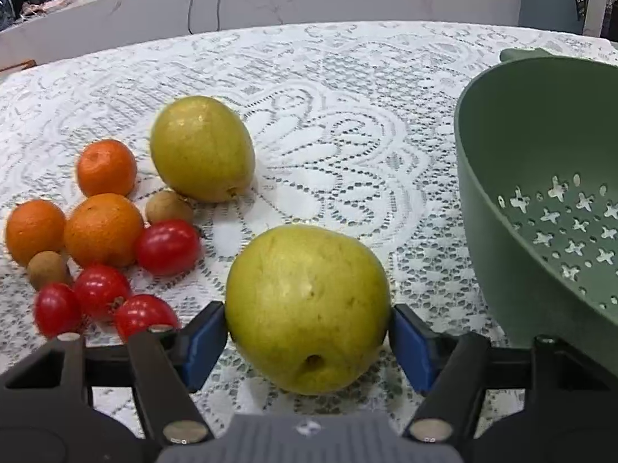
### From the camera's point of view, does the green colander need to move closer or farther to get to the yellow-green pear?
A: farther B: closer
B

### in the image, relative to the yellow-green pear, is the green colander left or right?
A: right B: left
A

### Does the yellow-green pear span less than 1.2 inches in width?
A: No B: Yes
A

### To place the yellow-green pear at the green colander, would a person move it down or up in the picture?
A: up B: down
A

